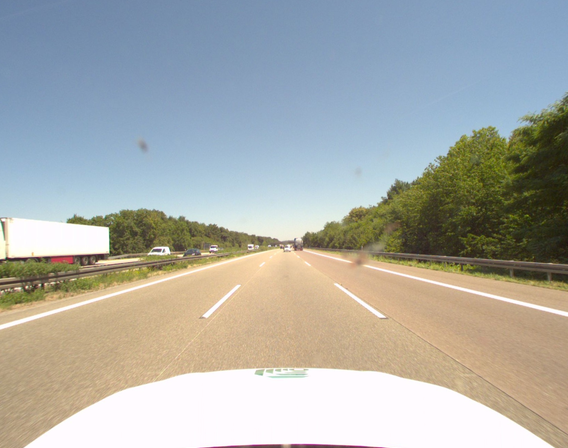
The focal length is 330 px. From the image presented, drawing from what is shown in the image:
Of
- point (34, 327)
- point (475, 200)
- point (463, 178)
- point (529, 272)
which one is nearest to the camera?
point (34, 327)

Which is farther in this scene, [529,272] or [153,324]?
[529,272]

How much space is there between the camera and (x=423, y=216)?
31.5 meters

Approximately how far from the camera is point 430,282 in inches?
505

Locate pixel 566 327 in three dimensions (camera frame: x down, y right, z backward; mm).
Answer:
(1793, 4926, -5840)

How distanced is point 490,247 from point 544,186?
7.86m

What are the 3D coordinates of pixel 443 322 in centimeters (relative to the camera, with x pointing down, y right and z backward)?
(183, 297, -620)

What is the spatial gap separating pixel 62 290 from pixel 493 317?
12.9m

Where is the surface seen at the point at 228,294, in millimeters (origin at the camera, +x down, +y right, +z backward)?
(2195, -1774, -10286)

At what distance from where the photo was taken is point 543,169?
18616 millimetres

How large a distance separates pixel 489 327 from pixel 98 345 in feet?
21.5

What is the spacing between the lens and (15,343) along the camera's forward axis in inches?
201

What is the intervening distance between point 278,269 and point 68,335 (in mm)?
16056

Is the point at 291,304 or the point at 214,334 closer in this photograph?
the point at 214,334

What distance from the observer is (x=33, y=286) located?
10810mm

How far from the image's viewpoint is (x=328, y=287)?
11530 millimetres

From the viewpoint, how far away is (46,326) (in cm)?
629

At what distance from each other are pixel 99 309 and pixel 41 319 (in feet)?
3.94

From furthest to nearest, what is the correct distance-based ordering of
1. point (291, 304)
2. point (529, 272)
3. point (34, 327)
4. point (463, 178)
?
point (463, 178), point (529, 272), point (291, 304), point (34, 327)

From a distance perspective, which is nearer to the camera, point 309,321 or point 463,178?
point 309,321

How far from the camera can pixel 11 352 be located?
476 cm

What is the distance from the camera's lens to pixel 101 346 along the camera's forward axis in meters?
4.98

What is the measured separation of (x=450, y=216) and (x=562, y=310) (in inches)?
990
